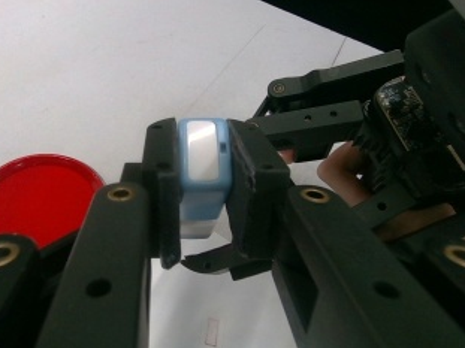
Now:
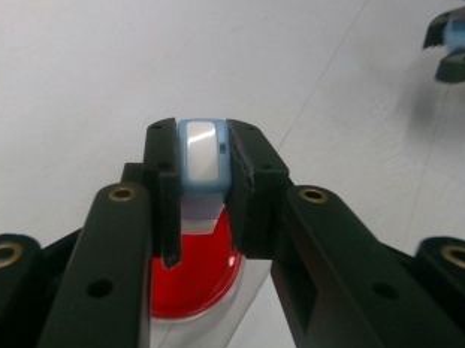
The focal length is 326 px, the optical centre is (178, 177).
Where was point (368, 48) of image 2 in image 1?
[256, 65]
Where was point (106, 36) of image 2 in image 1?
[18, 39]
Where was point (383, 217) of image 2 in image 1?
hidden
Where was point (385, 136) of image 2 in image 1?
hidden
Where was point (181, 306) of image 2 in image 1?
hidden
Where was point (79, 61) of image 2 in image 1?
out of view
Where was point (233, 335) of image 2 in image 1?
hidden
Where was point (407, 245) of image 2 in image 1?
hidden
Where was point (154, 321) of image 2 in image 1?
hidden
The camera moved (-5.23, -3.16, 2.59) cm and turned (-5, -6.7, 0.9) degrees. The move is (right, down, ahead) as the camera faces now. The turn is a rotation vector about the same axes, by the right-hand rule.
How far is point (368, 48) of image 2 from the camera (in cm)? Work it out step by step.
In image 1: (256, 65)
Lens distortion: small
Without the rotation = (256, 65) rotated by (5, 6.7, -0.9) degrees = (299, 26)
Shift in x = 299 − 368 = -69 px
Pixels from centre = 299 − 178 = 121 px
Depth = (focal length × move right − pixels from centre × move ahead) ÷ shift = (326 × (-5.23) − 121 × 2.59) ÷ (-69) = (-1704.98 − 313.39) ÷ (-69) = -2018.37 ÷ (-69) = 29.3 cm
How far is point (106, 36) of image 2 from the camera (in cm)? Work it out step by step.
In image 1: (18, 39)
Lens distortion: small
Without the rotation = (18, 39) rotated by (5, 6.7, -0.9) degrees = (55, 14)
Shift in x = 55 − 106 = -51 px
Pixels from centre = 55 − 178 = -123 px
Depth = (focal length × move right − pixels from centre × move ahead) ÷ shift = (326 × (-5.23) − (-123) × 2.59) ÷ (-51) = (-1704.98 − (-318.57)) ÷ (-51) = -1386.41 ÷ (-51) = 27.2 cm
